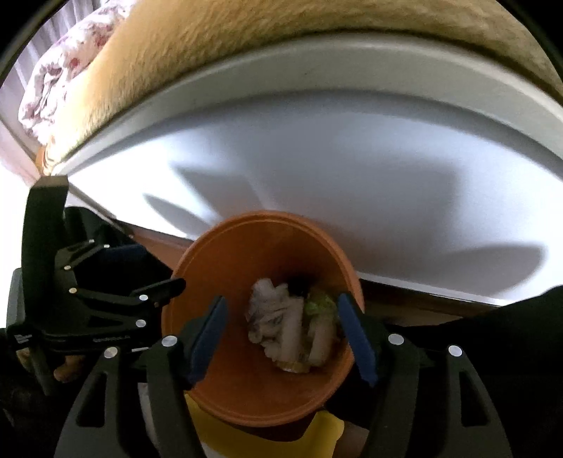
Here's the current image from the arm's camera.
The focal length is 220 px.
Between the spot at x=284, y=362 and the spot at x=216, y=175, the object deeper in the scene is the spot at x=284, y=362.
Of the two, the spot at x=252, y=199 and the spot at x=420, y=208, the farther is the spot at x=252, y=199.
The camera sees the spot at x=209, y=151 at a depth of 17 centimetres.
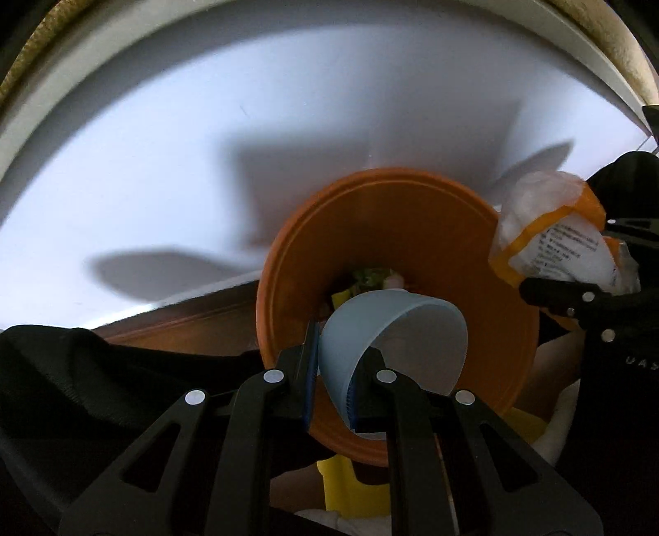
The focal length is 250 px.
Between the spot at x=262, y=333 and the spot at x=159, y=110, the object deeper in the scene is the spot at x=262, y=333.
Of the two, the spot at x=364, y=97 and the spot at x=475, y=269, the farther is the spot at x=475, y=269.
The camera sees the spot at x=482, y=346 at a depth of 22 centimetres.
